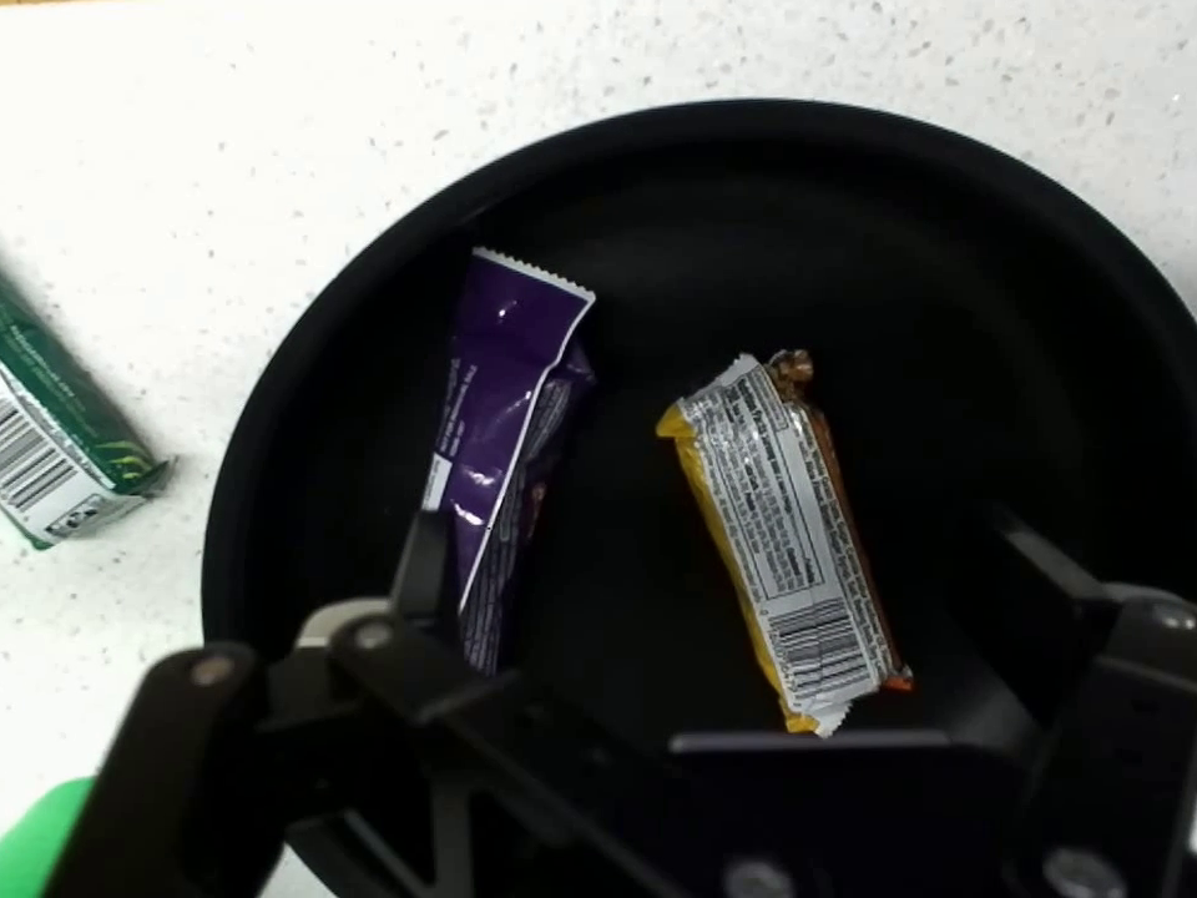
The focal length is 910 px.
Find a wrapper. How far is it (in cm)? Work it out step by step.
Pixel: (748, 432)
Edge pixels: (723, 371), (865, 693)
Span in pixels = sqrt((865 - 723)**2 + (693 - 371)**2) = 352 px
Physical span ~ 11.0 cm
Distance = focal length * physical span / span in pixels = 910 * 11.0 / 352 = 28.4 cm
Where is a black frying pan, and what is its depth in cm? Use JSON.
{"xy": [769, 226], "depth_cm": 26.5}
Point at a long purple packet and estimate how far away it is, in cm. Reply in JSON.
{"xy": [520, 378], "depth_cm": 24.7}
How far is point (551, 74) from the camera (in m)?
0.257
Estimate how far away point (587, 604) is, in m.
0.306
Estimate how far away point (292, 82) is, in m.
0.258
